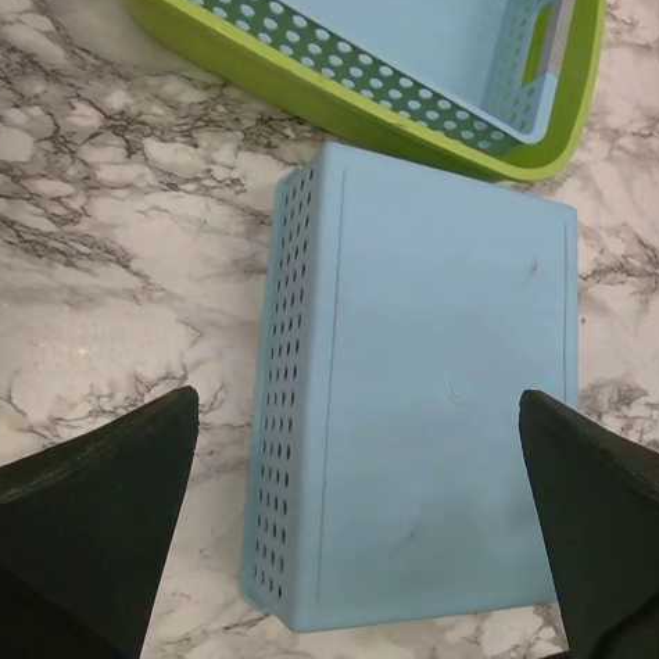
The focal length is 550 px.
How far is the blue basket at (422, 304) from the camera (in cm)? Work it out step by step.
True size ≈ 26.1 cm
Opposite edges: (394, 620), (437, 171)
Size in the image = √((437 − 394)² + (620 − 171)²) = 451 px
Distance = focal length × true size / size in the image = 550 × 26.1 / 451 = 31.8 cm
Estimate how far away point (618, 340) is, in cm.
50.5
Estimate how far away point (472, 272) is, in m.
0.34
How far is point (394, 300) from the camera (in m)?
0.32
